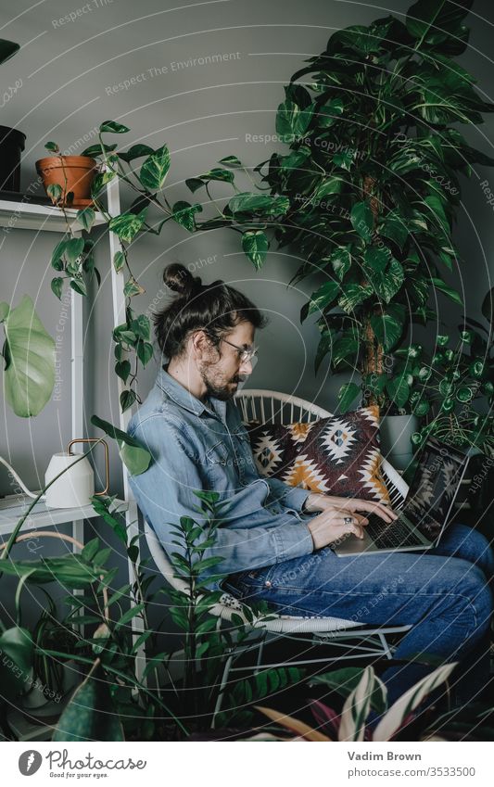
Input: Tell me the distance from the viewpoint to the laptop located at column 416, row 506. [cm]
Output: roughly 276.0cm
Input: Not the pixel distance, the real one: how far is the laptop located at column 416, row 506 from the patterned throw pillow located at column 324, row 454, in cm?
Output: roughly 33.4cm
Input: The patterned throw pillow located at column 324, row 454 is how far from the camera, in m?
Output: roughly 2.912m
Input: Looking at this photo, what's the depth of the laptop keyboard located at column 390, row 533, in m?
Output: roughly 2.657m
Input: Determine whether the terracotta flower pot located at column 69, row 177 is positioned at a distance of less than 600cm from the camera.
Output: yes
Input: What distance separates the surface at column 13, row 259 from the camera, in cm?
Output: roughly 266.6cm
